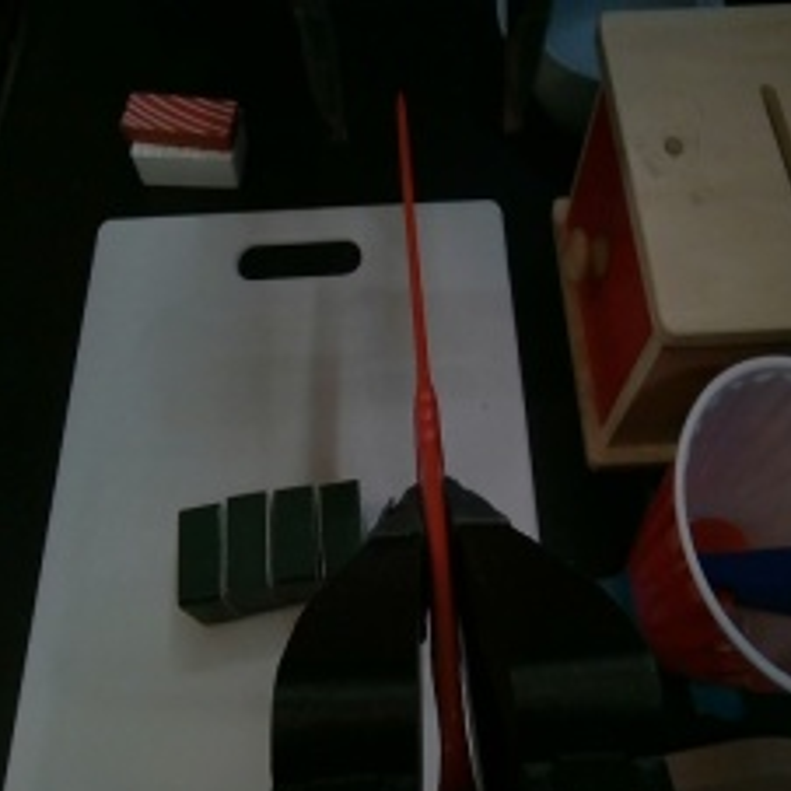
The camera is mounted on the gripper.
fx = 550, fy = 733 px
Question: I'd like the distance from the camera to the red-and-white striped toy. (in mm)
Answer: 370

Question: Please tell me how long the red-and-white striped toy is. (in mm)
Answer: 78

